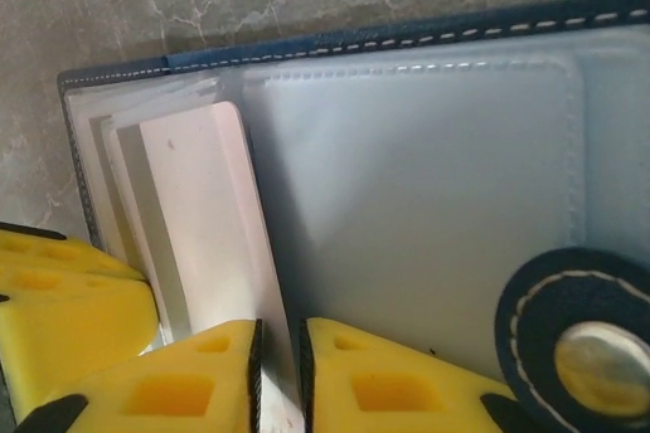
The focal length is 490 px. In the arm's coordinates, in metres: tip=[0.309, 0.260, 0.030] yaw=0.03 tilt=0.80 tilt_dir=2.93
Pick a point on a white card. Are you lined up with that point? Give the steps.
White card: pixel (207, 223)
Where the gripper would land if lowered straight down: (282, 340)
Offset right in the image ≈ -0.022 m
Offset up in the image ≈ 0.018 m
Image right, in the arm's axes = (cos(yaw), sin(yaw)) = (cos(0.03), sin(0.03)) = (1.000, 0.030)
Image up, in the arm's axes = (-sin(yaw), cos(yaw)) = (-0.030, 1.000)
Move = offset right × image right + offset up × image up = -0.022 × (1.000, 0.030) + 0.018 × (-0.030, 1.000) = (-0.023, 0.017) m
Target = tip + move = (0.309, 0.260) + (-0.023, 0.017) = (0.286, 0.277) m
Distance to move = √((-0.023)² + 0.017²) = 0.029 m
Lined up (within 0.02 m)? 0.029 ≥ 0.02, so no
